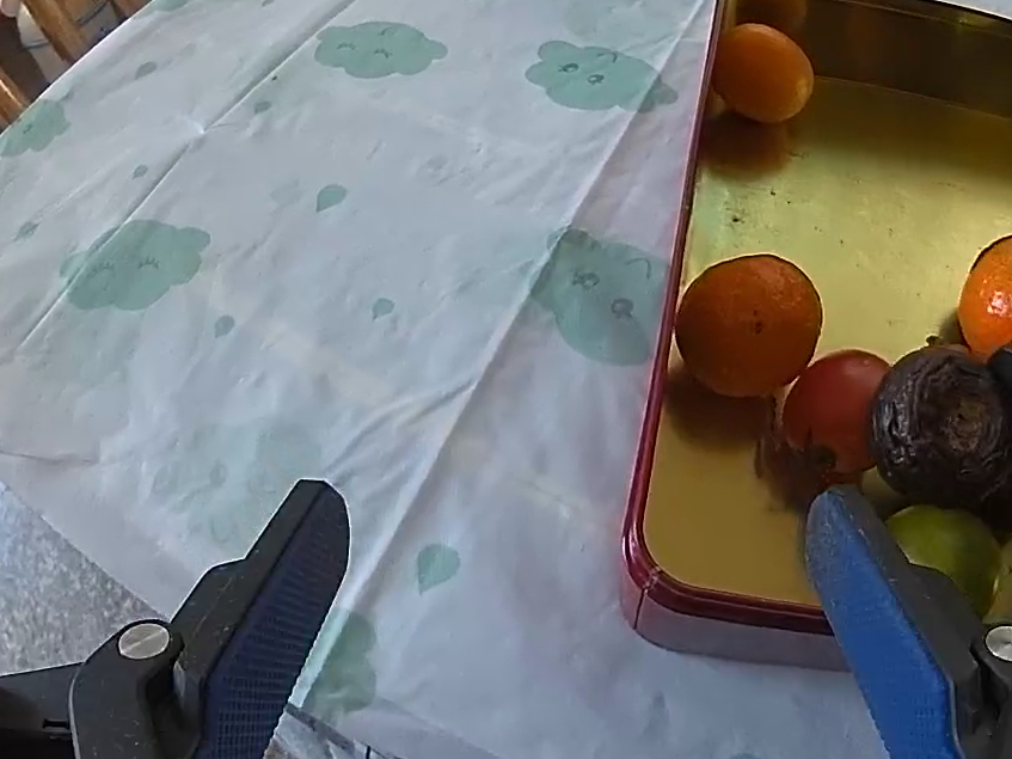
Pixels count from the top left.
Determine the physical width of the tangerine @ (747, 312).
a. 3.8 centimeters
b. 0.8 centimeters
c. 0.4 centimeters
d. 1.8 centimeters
a. 3.8 centimeters
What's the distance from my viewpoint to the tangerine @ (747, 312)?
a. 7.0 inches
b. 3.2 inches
a. 7.0 inches
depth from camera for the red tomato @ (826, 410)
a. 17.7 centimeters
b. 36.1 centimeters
a. 17.7 centimeters
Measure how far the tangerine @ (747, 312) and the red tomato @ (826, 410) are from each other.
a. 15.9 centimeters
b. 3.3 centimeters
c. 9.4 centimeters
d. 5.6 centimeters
b. 3.3 centimeters
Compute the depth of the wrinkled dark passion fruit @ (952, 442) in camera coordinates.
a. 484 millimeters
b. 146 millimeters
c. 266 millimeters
b. 146 millimeters
